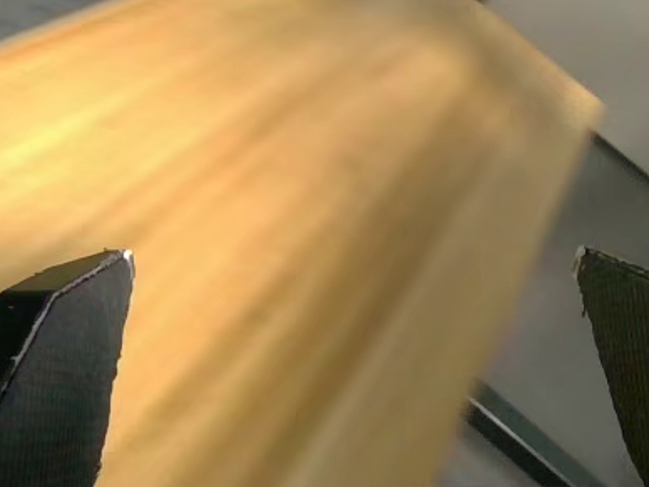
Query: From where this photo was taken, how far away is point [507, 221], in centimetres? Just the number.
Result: 43.4
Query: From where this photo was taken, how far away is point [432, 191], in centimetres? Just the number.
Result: 41.3
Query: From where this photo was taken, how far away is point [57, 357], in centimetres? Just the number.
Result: 7.5
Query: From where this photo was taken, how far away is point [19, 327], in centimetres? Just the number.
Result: 7.1
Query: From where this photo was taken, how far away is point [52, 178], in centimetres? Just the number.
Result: 28.9
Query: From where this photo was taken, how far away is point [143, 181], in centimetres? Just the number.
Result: 31.1
